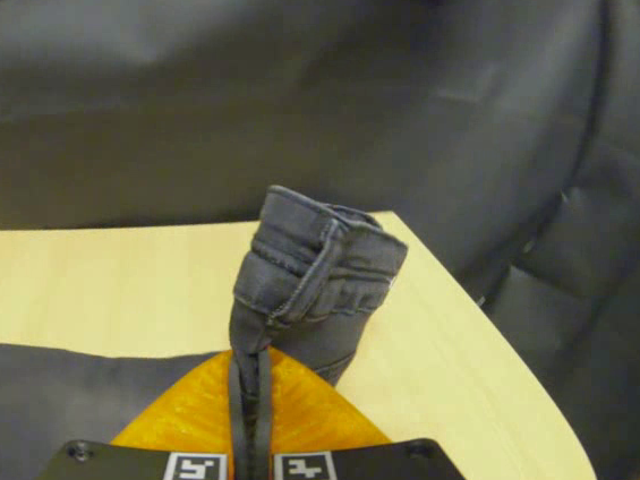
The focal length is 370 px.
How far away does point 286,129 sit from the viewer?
1.326ft

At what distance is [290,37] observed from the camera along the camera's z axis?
330 millimetres

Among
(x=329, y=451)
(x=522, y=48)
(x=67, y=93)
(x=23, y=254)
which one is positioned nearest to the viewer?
(x=329, y=451)

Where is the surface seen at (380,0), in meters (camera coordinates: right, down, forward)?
(0.085, -0.301, 0.326)

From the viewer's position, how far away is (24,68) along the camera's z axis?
0.239m

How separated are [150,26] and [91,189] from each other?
23.1 cm

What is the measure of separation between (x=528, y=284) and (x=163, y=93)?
0.838 metres

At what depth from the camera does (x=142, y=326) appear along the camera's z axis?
0.993 feet

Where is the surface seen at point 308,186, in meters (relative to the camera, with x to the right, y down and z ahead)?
(-0.014, -0.079, 0.470)

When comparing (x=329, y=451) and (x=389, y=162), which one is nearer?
(x=329, y=451)

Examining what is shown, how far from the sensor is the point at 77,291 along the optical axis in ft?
1.060

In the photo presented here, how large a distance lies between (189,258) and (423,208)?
367 mm

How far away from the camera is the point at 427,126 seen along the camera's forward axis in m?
0.464

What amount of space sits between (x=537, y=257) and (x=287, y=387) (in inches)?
32.09

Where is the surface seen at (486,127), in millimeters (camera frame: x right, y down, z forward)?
(265, -184, 496)

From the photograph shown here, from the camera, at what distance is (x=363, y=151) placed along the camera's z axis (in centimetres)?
45.9

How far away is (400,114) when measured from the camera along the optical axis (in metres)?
0.439

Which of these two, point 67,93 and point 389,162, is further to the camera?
point 389,162

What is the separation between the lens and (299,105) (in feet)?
1.276

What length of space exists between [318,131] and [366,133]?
2.58 inches

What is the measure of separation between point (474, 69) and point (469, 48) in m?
0.036

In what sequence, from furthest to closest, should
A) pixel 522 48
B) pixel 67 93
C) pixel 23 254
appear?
pixel 522 48 → pixel 23 254 → pixel 67 93

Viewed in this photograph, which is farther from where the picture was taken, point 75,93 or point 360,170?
point 360,170
